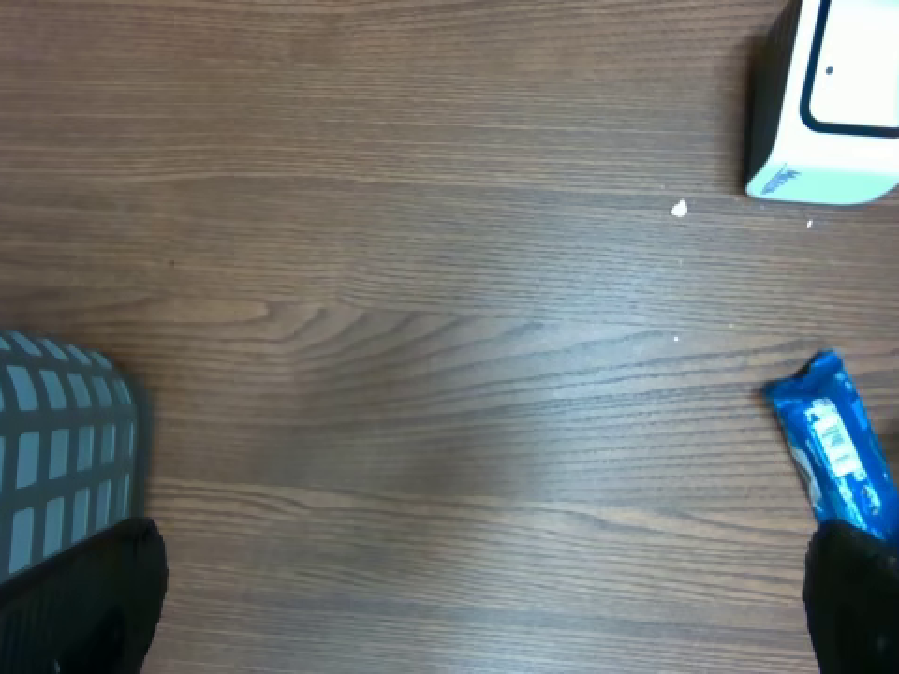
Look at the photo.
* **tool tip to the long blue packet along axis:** 23.9 cm.
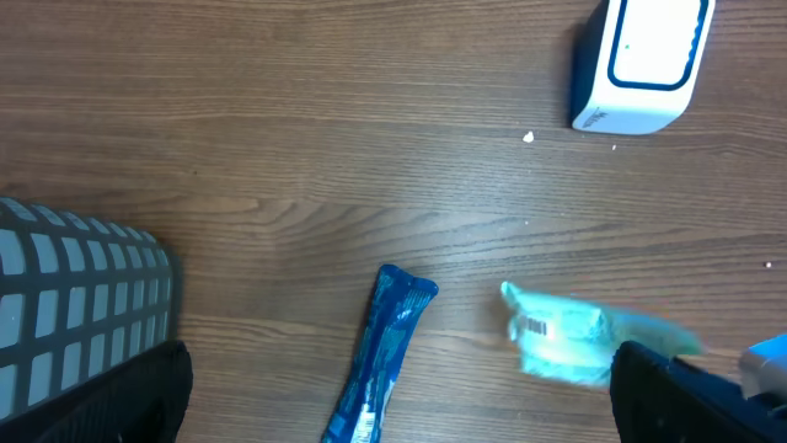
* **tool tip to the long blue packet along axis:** 23.8 cm.
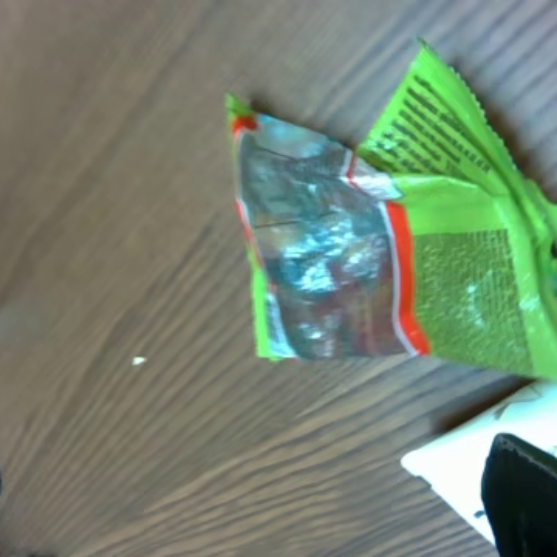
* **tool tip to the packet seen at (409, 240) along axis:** 13.3 cm.
